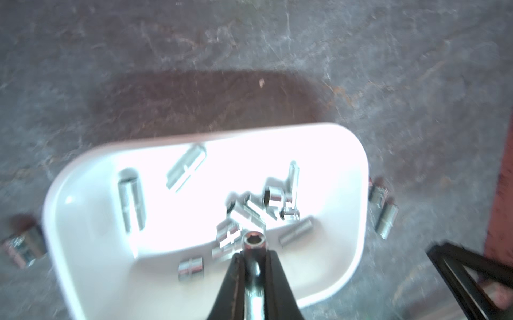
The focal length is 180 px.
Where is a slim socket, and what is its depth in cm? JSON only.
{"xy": [391, 209], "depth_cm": 26.5}
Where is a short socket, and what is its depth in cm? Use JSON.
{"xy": [191, 266], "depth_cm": 19.2}
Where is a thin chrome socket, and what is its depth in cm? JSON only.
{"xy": [130, 195], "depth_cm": 16.4}
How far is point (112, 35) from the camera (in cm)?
15.3
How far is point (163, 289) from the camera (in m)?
0.186
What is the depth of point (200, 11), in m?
0.166
